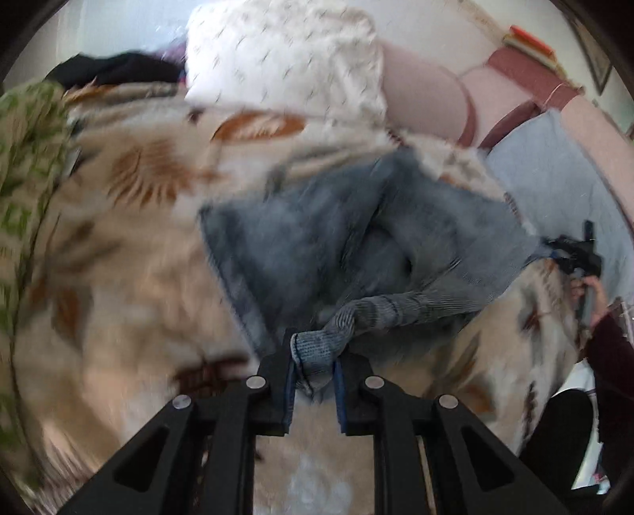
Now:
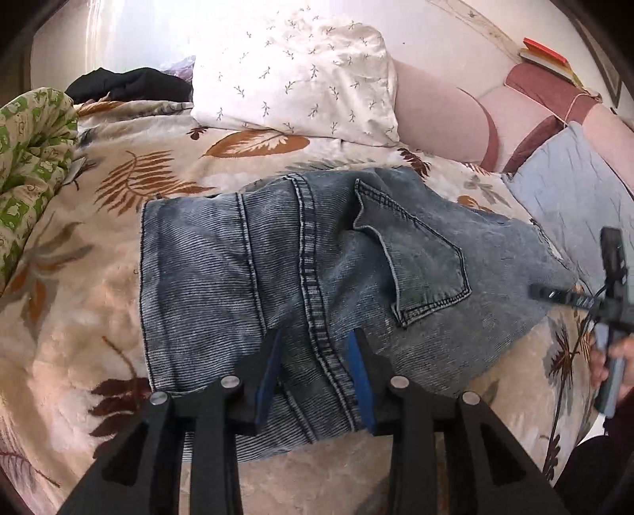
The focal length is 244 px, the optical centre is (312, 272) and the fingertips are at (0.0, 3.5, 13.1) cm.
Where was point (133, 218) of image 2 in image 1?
[157, 208]
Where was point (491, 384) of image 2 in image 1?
[475, 334]
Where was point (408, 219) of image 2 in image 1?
[412, 206]
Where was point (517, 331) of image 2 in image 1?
[493, 292]
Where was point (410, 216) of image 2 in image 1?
[413, 202]
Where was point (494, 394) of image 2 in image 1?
[478, 342]
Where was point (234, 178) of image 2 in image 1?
[249, 164]
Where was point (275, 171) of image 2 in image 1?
[285, 155]
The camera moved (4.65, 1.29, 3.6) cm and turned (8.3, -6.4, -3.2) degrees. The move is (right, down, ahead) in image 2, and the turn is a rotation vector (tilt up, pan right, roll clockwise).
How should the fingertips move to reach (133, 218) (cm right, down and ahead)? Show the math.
Match in image 1: (157, 208)
Lens distortion: too large to triangulate
Estimated depth ≈ 17.5 cm
Right of the camera ≈ -16.4 cm
Down from the camera ≈ -5.0 cm
Offset = (right, down, depth) - fingertips = (-16.4, -5.0, 17.5) - (0.0, 3.5, 13.1) = (-16.4, -8.5, 4.4) cm
Would the fingertips close on that exact spot? no
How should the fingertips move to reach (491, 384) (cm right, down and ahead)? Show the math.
Match in image 1: (475, 334)
Lens distortion: too large to triangulate
Estimated depth ≈ 14.6 cm
Right of the camera ≈ 14.8 cm
Down from the camera ≈ 9.3 cm
Offset = (right, down, depth) - fingertips = (14.8, 9.3, 14.6) - (0.0, 3.5, 13.1) = (14.8, 5.8, 1.5) cm
Would the fingertips close on that exact spot? no
